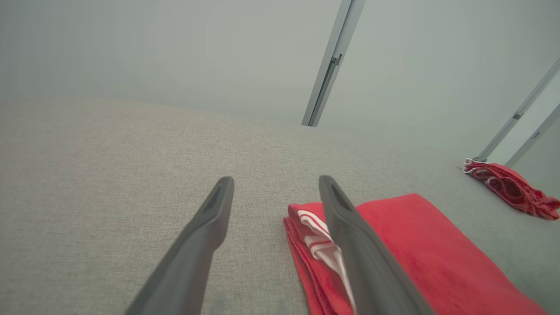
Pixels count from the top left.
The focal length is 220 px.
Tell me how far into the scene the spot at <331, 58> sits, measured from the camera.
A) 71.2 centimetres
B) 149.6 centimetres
A
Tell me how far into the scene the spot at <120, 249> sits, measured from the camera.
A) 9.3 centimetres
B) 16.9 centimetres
B
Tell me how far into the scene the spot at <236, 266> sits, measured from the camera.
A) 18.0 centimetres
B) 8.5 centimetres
A
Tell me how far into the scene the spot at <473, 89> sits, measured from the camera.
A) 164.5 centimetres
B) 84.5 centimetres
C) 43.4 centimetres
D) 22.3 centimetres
B
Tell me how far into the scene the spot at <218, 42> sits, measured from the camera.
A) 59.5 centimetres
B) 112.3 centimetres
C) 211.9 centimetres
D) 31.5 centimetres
A
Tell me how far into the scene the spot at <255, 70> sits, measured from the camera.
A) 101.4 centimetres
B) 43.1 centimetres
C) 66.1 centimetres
C
